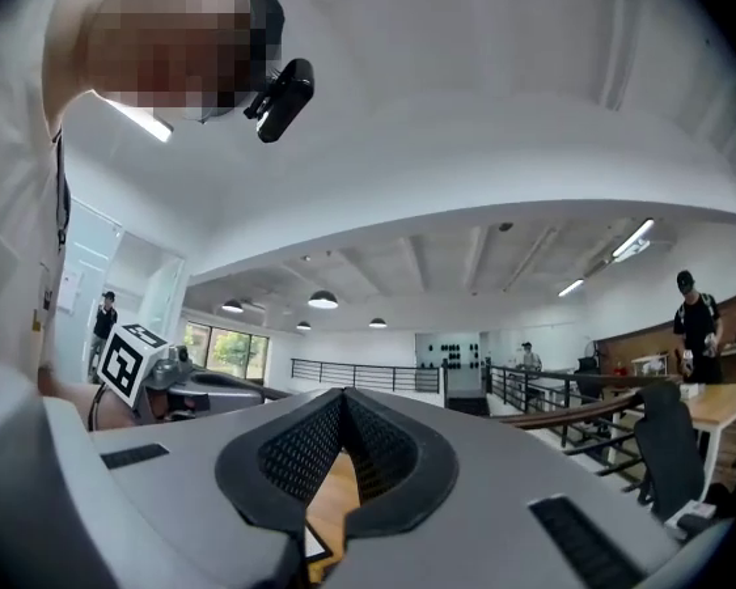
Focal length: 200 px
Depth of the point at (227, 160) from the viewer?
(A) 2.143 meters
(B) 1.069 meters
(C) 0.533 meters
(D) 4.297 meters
(A) 2.143 meters

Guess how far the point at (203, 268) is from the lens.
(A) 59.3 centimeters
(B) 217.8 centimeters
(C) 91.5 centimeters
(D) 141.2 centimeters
(B) 217.8 centimeters

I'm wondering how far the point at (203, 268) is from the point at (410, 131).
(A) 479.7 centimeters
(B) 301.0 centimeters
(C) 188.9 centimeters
(B) 301.0 centimeters

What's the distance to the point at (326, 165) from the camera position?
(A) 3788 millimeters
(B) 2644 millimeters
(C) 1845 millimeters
(C) 1845 millimeters

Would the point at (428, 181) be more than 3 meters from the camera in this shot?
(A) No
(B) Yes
(A) No

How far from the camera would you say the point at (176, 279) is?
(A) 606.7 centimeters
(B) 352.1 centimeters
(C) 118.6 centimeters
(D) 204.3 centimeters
(D) 204.3 centimeters

